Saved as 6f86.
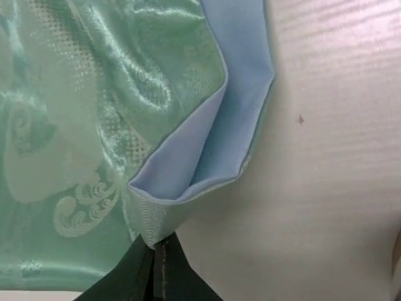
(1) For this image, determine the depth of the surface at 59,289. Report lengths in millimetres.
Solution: roughly 210 mm
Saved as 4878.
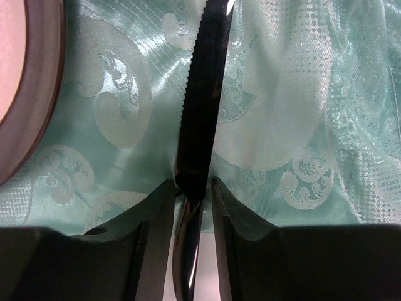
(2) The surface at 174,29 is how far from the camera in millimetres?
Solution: roughly 114 mm
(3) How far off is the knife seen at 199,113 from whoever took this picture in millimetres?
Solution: roughly 126 mm
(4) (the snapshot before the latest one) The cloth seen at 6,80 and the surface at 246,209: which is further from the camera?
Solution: the cloth seen at 6,80
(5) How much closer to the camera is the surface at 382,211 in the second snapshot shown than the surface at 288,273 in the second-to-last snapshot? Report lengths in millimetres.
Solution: 57 mm
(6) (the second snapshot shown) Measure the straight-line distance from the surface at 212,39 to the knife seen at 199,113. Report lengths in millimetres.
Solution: roughly 35 mm
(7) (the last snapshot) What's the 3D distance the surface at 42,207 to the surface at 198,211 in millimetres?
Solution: roughly 98 mm
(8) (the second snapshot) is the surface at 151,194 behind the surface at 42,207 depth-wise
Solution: no
